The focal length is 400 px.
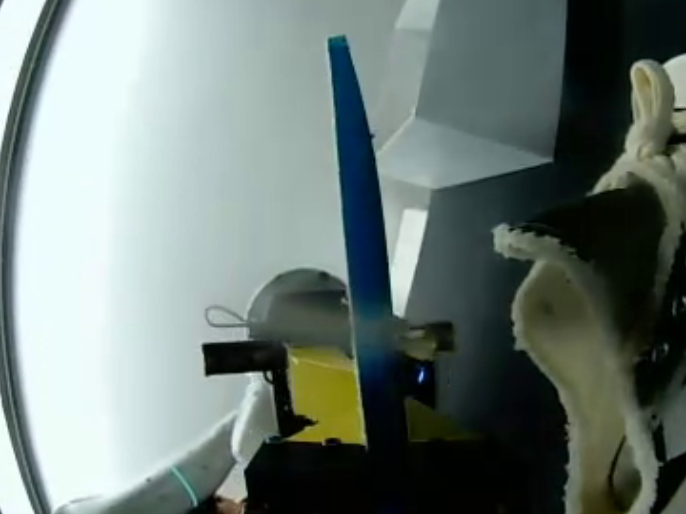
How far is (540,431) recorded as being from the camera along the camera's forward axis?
0.897 feet

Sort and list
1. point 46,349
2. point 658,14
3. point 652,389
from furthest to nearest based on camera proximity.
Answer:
point 46,349
point 658,14
point 652,389

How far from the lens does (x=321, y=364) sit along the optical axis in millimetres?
130

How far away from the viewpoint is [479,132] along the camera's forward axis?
32.6 centimetres

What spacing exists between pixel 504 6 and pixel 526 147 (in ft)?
0.48

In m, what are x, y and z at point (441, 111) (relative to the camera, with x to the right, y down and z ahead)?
(0.082, -0.125, 0.321)

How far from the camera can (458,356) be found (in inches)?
18.58

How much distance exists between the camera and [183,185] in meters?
1.50

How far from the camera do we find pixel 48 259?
4.728 ft

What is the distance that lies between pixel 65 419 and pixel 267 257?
1286mm

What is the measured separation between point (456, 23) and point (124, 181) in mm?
1543

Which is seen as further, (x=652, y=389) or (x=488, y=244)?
(x=488, y=244)

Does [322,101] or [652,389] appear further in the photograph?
[322,101]

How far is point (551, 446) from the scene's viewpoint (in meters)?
0.25

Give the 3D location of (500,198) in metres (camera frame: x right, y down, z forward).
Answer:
(0.181, -0.068, 0.439)

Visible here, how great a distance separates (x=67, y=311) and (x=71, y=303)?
0.135 ft

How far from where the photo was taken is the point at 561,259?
0.11 meters
